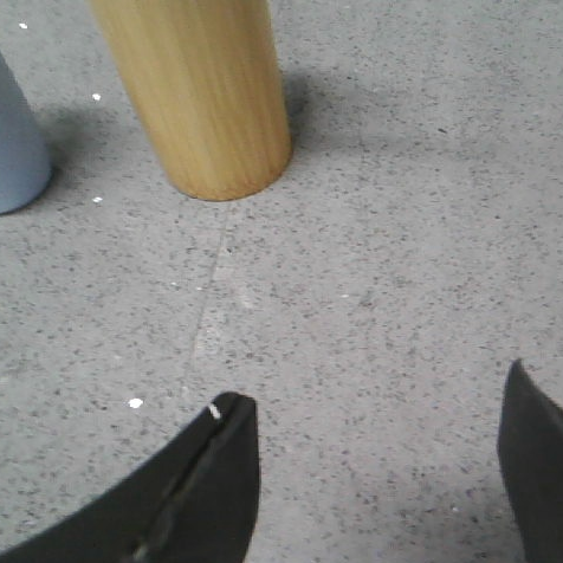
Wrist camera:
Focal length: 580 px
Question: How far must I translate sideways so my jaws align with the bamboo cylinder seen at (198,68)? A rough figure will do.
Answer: Close to 8 cm left.

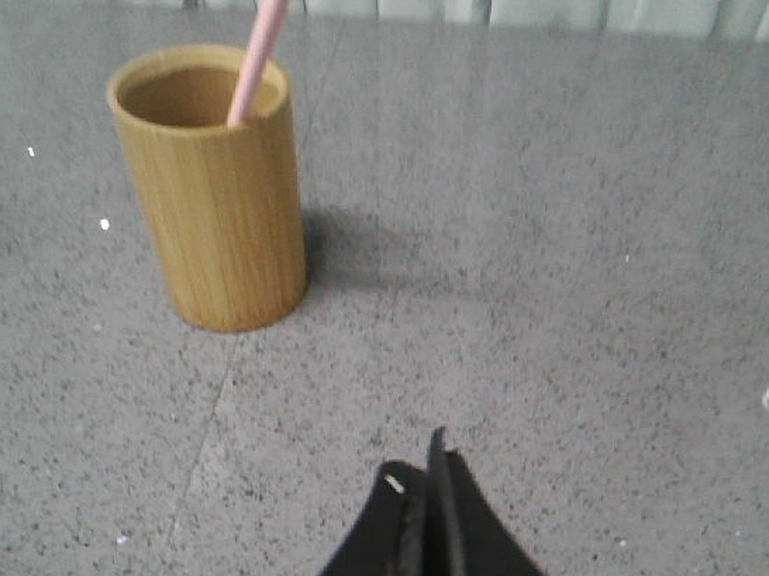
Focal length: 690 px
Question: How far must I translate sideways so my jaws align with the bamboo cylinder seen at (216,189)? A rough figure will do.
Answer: Close to 9 cm left.

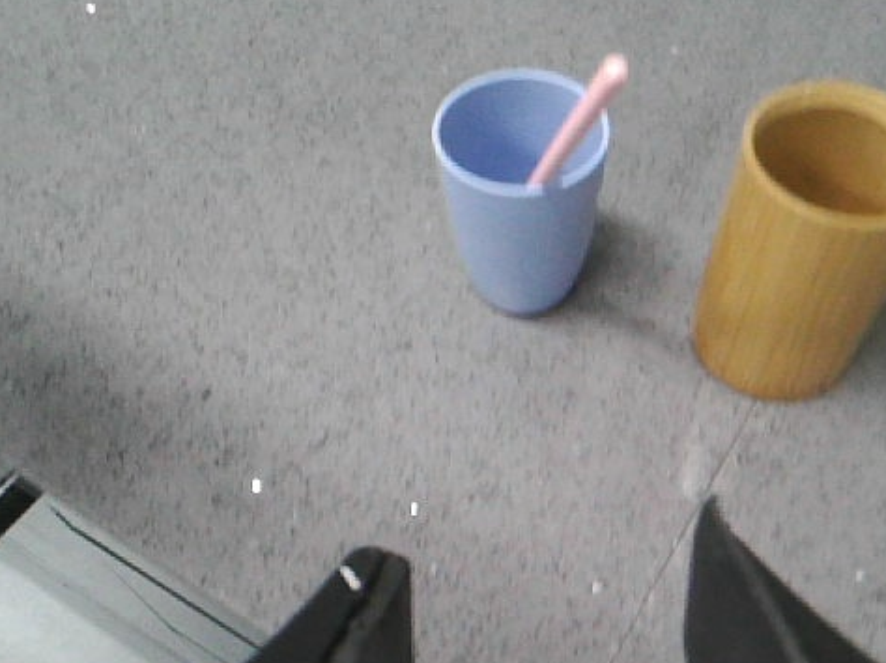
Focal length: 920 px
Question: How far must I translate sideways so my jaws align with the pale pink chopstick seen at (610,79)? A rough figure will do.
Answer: Close to 2 cm right.

